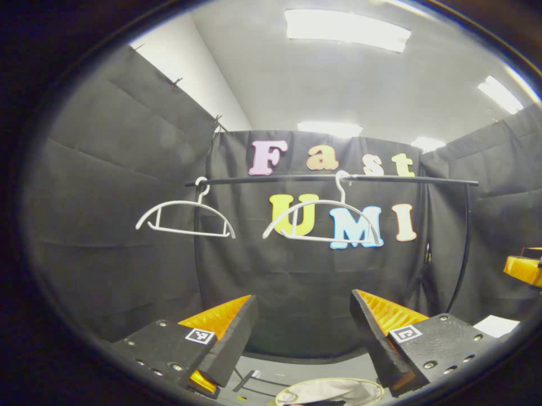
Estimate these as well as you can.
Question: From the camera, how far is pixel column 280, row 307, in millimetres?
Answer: That's 960 mm.

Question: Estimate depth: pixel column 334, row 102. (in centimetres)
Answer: Estimated at 212.2 cm.

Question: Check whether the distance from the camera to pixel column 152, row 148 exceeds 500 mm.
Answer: Yep

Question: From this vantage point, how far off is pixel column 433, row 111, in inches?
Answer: 54.9 in.

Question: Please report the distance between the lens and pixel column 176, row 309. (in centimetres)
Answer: Around 80.9 cm.

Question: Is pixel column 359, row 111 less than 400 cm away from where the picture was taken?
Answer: Yep

